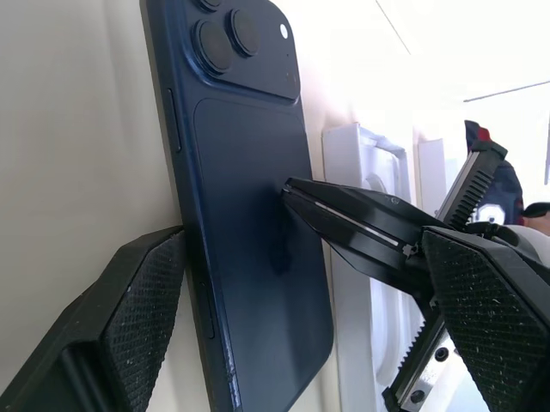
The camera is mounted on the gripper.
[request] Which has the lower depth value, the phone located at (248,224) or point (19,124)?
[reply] point (19,124)
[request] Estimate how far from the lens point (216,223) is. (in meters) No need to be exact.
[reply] 0.10 meters
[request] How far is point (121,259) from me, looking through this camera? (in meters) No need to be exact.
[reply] 0.07 meters
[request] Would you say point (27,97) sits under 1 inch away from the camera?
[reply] no
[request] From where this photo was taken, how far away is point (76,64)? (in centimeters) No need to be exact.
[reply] 8 centimeters
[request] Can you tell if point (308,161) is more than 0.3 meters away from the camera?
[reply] no
